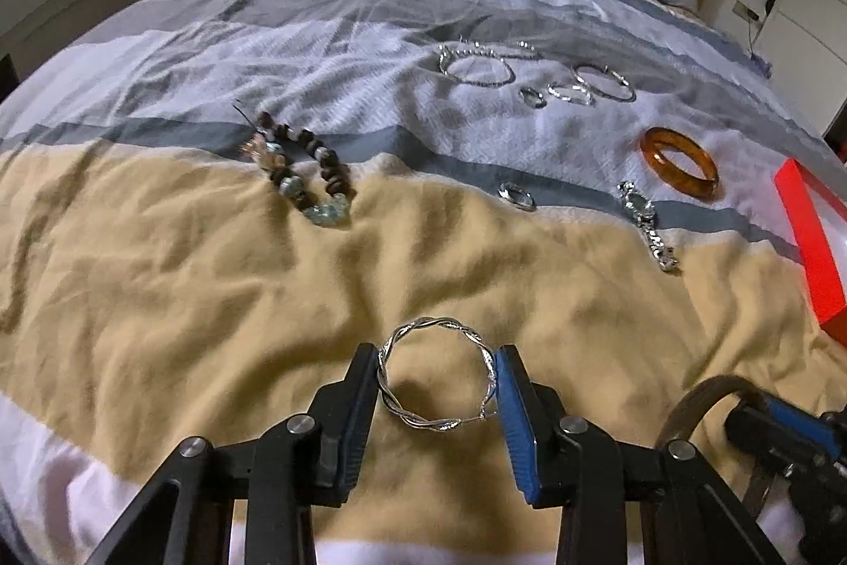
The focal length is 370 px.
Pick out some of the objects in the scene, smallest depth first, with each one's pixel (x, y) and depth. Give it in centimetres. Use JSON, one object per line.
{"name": "brown bangle", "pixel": [681, 423], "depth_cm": 9.8}
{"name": "silver ring", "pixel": [413, 420], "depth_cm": 12.3}
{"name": "beaded stone bracelet", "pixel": [263, 148], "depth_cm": 18.3}
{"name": "silver ring", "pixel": [510, 192], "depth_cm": 20.0}
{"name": "silver wristwatch", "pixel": [640, 209], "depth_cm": 20.8}
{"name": "brown bangle", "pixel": [653, 142], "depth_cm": 24.6}
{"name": "silver ring", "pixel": [534, 99], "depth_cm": 25.7}
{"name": "silver bracelet", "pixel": [448, 56], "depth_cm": 28.2}

